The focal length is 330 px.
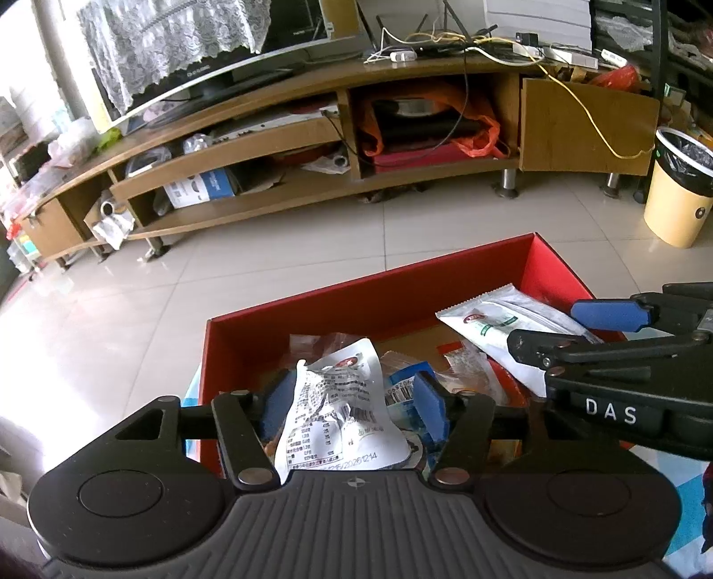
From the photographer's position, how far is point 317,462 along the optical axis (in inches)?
5.61

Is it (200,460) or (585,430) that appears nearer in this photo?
(585,430)

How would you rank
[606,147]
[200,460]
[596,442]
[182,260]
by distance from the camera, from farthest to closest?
1. [182,260]
2. [606,147]
3. [200,460]
4. [596,442]

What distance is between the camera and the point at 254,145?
66.7cm

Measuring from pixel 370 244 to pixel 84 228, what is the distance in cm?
110.8

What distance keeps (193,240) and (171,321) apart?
1.108 feet

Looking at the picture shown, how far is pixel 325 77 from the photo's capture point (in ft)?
2.03

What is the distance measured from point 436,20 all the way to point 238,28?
57.5cm

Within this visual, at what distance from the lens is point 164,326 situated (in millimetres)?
764

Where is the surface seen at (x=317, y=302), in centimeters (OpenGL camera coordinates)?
(-2.8, 0.0, -24.7)

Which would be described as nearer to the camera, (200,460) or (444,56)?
(200,460)

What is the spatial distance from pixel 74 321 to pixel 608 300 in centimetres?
138.7

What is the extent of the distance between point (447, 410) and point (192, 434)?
80mm

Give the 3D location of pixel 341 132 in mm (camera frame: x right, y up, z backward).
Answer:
(-31, 356, -634)

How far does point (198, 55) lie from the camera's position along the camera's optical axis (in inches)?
25.74

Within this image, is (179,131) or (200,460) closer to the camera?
(200,460)

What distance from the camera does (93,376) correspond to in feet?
2.31

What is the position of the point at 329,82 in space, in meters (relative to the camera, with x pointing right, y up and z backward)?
(-0.055, 0.471, -0.599)

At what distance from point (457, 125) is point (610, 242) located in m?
0.49

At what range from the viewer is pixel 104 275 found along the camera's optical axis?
1.02 metres

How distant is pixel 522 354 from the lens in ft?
0.50

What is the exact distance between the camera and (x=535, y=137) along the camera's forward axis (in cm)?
62.0

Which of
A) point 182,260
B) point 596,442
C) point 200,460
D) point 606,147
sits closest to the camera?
point 596,442
